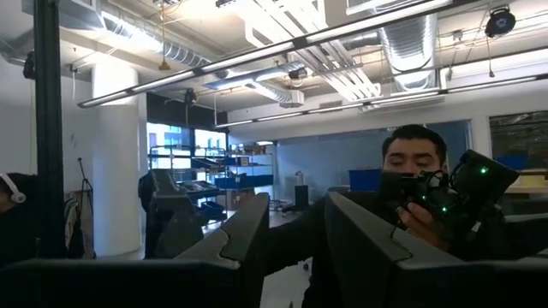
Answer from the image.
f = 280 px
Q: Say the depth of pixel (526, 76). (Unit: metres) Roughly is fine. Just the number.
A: 3.9
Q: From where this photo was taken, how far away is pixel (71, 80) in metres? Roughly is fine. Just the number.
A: 4.1
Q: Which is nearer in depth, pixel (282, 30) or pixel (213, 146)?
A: pixel (282, 30)
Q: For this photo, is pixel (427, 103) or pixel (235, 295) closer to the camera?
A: pixel (235, 295)
